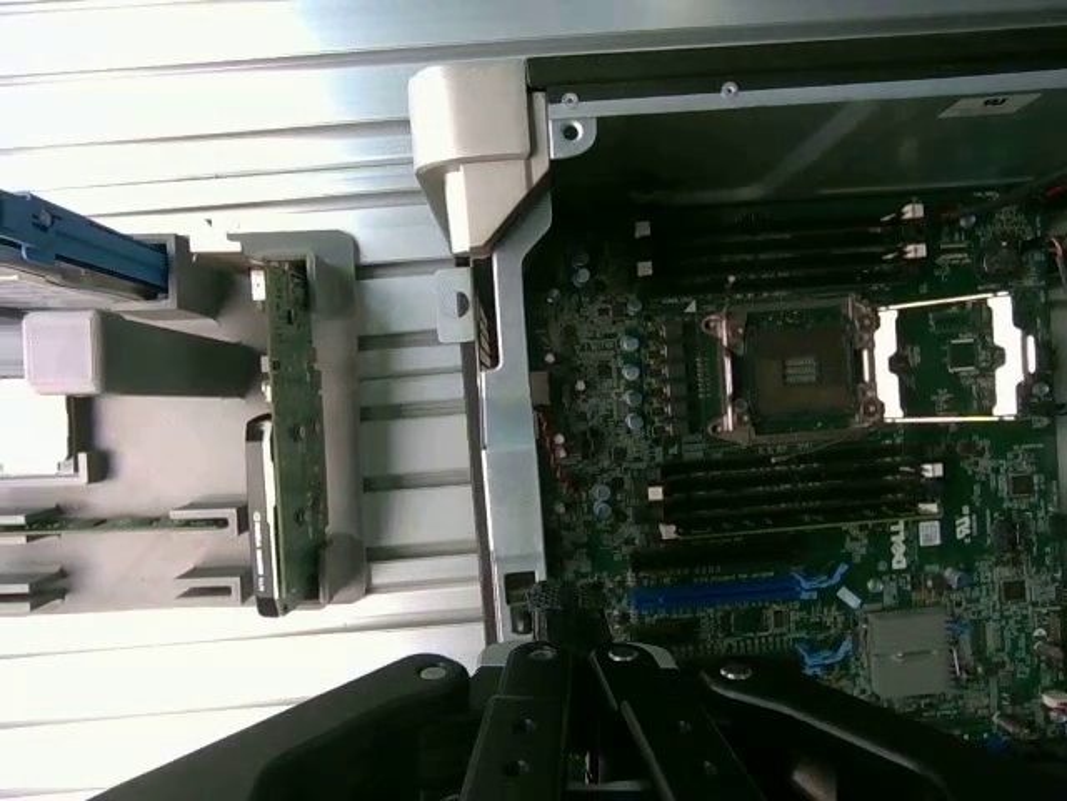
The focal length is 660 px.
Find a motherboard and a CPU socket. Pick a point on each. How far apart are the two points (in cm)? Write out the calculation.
Motherboard: at (794, 399), depth ≈ 35.3 cm
CPU socket: at (791, 362), depth ≈ 35.3 cm
Offset in the image plane ≈ 2.0 cm
Depth offset = 35.3 - 35.3 = 0.0 cm
Distance = √(offset in the image plane² + depth offset²) = √(2.0² + 0.0²) = 2.0 cm
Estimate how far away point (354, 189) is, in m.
0.368
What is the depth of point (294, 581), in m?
0.305
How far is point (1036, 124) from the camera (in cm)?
26.7
